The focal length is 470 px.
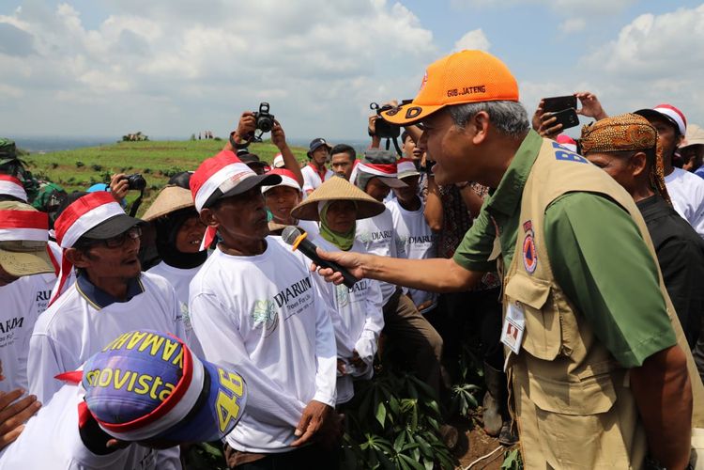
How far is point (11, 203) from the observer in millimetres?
2932

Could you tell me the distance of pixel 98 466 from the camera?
55.6 inches

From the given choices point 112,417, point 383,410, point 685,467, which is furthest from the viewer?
point 383,410

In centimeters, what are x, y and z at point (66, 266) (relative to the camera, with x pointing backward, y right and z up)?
(-252, -154, -17)

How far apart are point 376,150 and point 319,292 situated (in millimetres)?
2480

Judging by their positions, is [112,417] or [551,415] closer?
[112,417]

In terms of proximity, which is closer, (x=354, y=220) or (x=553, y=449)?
(x=553, y=449)

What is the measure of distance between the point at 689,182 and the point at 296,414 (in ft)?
13.4

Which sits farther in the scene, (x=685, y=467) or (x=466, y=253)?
(x=466, y=253)

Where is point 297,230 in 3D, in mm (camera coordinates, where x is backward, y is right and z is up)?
(-2580, -303, 23)

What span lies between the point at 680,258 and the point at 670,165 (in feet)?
8.29

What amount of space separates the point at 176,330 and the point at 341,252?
3.54ft

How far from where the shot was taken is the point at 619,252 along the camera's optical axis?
1466 millimetres

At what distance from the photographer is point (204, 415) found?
4.44 feet

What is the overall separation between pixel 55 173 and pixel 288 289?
28.0 meters

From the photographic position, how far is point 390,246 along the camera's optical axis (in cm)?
453

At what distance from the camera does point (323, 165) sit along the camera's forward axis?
8891 millimetres

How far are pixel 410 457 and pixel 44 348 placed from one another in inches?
107

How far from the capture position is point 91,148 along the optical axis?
39.3 m

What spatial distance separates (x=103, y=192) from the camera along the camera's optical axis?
8.86 feet

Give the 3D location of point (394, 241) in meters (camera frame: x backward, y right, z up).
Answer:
(-4.64, 0.42, -0.06)

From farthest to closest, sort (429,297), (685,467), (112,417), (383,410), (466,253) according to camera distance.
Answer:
(429,297)
(383,410)
(466,253)
(685,467)
(112,417)

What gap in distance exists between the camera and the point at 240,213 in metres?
2.70
